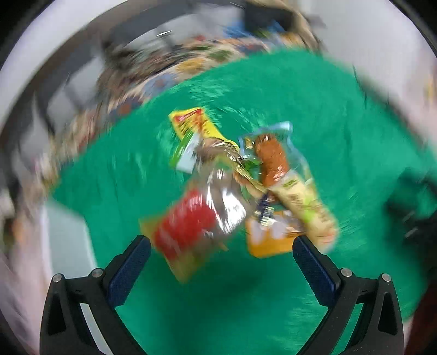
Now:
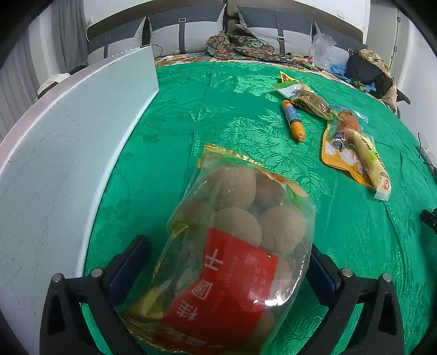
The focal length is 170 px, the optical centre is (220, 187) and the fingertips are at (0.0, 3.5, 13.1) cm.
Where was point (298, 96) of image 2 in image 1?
[200, 163]
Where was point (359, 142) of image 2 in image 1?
[287, 203]
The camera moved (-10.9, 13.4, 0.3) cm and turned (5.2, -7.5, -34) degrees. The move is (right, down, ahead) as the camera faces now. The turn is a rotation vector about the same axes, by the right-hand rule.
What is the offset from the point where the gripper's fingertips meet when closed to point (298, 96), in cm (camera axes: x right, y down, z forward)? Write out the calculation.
Same point in image 1: (200, 163)
Lens distortion: too large to triangulate
Estimated depth ≈ 21.7 cm
Right of the camera ≈ 12.2 cm
Down from the camera ≈ -14.4 cm
Offset = (right, down, depth) - fingertips = (12.2, -14.4, 21.7) - (0.0, 3.5, 13.1) = (12.2, -17.9, 8.6) cm
Between the fingers? no
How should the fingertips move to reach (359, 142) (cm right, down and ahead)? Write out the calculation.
Same point in image 1: (287, 203)
Lens distortion: too large to triangulate
Estimated depth ≈ 15.1 cm
Right of the camera ≈ 17.3 cm
Down from the camera ≈ -5.6 cm
Offset = (right, down, depth) - fingertips = (17.3, -5.6, 15.1) - (0.0, 3.5, 13.1) = (17.3, -9.1, 2.0) cm
Between the fingers? no
